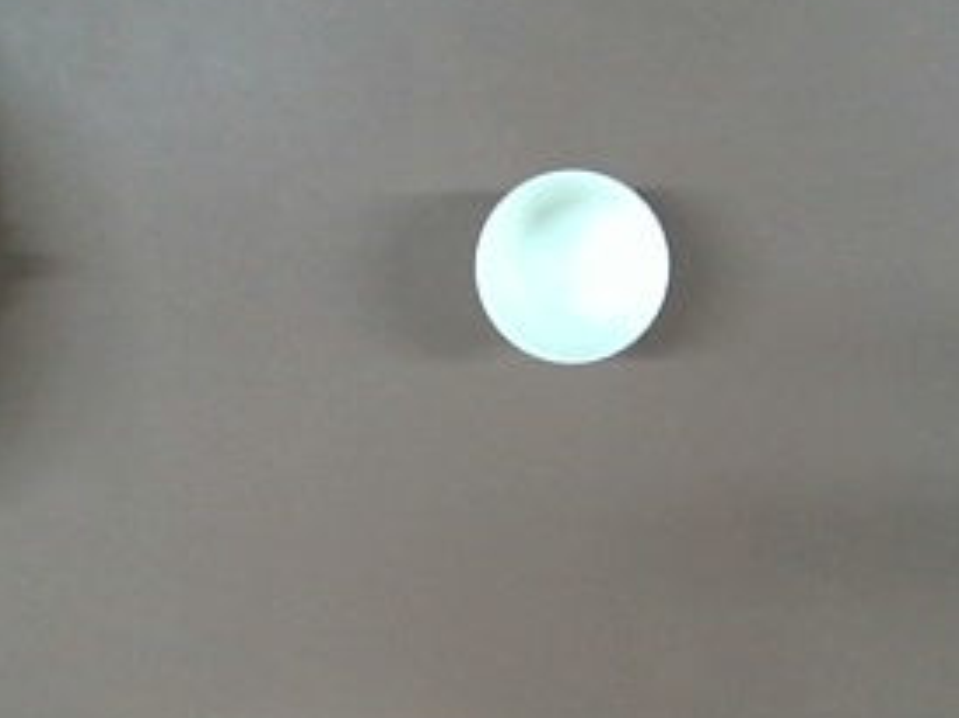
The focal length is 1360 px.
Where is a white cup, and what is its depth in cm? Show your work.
Position in the image: (575, 257)
Endpoints: (572, 169), (572, 362)
Apparent span = 362 - 169 = 193 px
Actual span ≈ 8.1 cm
Depth = focal length · actual span / apparent span = 1360 · 8.1 / 193 = 57.1 cm
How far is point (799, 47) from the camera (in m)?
0.605
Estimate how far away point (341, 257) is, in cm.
63.0
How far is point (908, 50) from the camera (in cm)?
60.3
